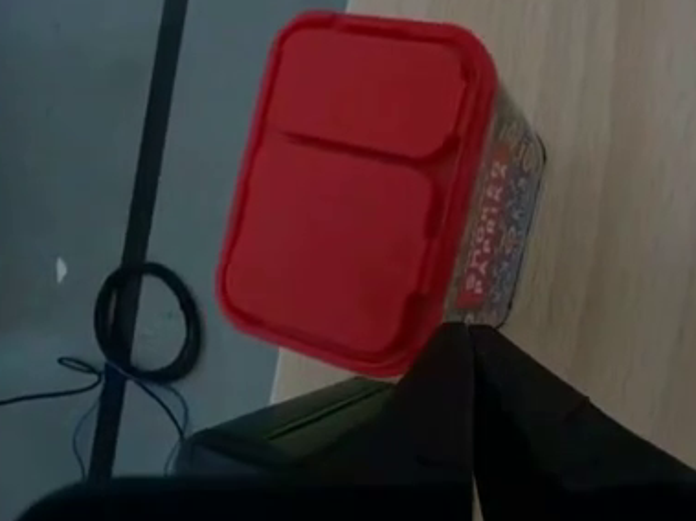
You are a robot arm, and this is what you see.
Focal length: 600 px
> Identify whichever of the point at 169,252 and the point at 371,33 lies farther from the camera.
The point at 169,252 is more distant.
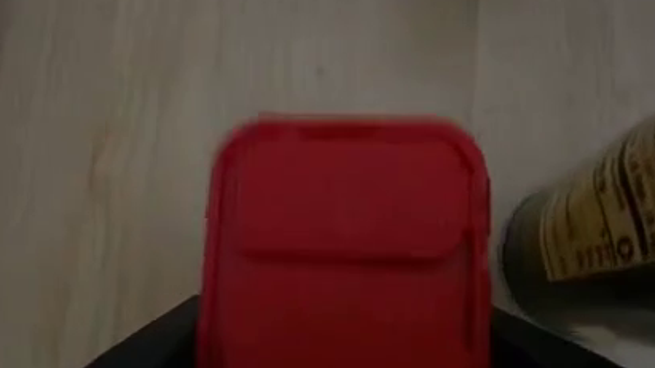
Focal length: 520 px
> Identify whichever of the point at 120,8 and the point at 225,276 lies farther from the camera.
The point at 120,8 is more distant.
